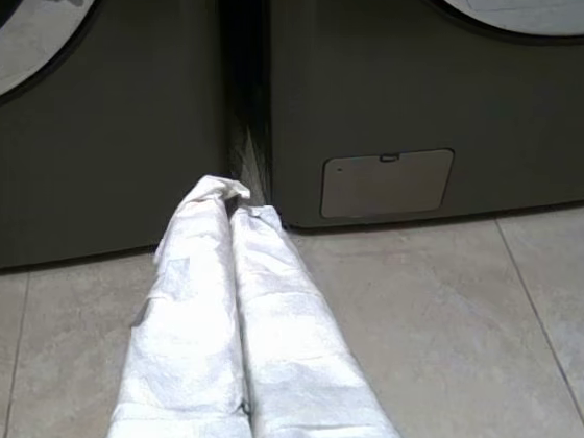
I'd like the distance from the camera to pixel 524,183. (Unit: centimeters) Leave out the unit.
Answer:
98.1
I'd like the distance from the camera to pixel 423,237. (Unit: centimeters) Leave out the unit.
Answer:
100.7
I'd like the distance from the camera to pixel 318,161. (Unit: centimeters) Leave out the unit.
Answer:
89.7
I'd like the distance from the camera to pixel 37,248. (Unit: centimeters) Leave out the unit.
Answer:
91.1
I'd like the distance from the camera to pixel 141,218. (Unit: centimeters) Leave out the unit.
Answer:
91.8
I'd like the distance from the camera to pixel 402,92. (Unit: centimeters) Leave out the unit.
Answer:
83.4
